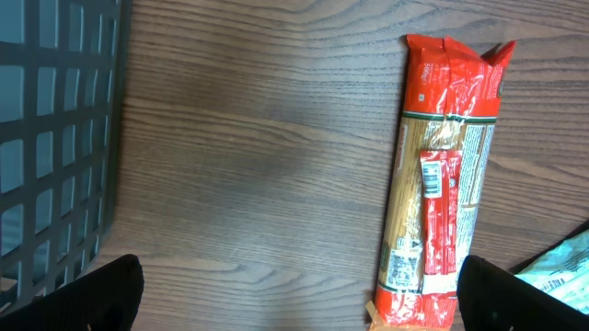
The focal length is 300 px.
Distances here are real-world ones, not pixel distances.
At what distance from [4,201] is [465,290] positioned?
8.51 inches

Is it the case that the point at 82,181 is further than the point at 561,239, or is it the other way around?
the point at 561,239

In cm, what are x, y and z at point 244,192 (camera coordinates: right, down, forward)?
(-5.3, 2.7, 30.6)

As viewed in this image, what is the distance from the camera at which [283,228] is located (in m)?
0.317

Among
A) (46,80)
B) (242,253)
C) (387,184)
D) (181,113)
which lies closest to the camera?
(46,80)

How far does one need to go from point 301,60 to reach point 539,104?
23.2cm

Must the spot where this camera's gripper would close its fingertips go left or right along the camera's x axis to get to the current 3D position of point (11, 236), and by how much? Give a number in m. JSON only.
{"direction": "left", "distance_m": 0.161}

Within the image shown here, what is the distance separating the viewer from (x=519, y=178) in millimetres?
303

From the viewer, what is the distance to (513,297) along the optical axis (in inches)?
2.67

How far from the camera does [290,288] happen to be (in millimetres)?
338

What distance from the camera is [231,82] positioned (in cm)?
27.6

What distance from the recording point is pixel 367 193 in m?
0.307

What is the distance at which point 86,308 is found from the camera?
0.233 feet

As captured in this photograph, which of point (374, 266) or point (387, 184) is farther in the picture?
point (374, 266)

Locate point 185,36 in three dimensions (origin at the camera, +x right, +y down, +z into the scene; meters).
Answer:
(-0.099, -0.116, 0.265)

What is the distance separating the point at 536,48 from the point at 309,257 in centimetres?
29.7

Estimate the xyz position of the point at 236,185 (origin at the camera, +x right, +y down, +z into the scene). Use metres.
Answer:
(-0.061, 0.019, 0.304)

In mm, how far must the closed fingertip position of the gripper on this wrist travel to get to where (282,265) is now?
247

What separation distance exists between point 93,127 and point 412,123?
0.267m

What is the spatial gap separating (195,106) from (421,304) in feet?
0.991

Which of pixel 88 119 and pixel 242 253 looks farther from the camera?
pixel 242 253

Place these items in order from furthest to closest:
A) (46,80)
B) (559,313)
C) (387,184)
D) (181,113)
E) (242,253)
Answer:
(242,253) → (387,184) → (181,113) → (46,80) → (559,313)

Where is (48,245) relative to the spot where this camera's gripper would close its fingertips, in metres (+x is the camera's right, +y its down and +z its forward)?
(-0.168, 0.020, 0.106)

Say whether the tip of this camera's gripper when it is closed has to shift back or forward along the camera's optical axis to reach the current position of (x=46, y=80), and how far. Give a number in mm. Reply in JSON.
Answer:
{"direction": "forward", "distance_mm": 74}

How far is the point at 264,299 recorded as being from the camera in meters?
0.342

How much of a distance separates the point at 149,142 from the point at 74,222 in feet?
0.312

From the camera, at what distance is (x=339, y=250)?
325 mm
